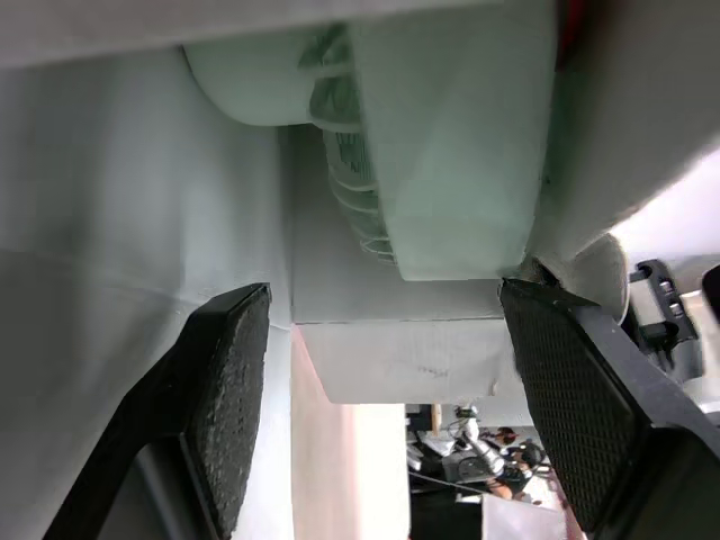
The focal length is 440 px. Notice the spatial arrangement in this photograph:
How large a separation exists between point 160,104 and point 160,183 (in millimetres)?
17

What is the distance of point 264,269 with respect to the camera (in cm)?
14.7

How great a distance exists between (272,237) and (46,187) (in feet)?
0.30

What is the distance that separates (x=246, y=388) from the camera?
81 millimetres

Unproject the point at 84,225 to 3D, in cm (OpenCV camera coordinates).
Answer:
(-4.6, -0.7, 7.3)

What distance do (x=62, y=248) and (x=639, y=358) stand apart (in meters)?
0.09

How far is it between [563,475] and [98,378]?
79mm

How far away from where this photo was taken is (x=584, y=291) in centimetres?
10.0

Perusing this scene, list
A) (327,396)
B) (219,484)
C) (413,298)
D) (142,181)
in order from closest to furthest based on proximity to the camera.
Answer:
1. (219,484)
2. (142,181)
3. (413,298)
4. (327,396)

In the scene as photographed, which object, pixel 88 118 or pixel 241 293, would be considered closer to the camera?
pixel 88 118

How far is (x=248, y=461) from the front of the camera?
0.262ft

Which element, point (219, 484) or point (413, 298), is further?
point (413, 298)

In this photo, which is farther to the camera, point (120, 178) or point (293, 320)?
point (293, 320)

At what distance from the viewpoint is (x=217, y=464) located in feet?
0.21

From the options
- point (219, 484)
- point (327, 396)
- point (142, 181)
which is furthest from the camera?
point (327, 396)

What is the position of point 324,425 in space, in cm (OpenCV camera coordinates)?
(-1.8, 7.8, 21.5)

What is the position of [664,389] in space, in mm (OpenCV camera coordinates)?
(42, 17, 60)

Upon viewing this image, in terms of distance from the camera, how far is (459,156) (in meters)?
0.07

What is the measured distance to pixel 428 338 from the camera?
179mm

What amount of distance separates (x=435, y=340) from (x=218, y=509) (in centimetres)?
12.6

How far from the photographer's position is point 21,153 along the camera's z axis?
6.3cm

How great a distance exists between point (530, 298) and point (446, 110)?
0.135 feet

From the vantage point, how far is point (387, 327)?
0.574 ft
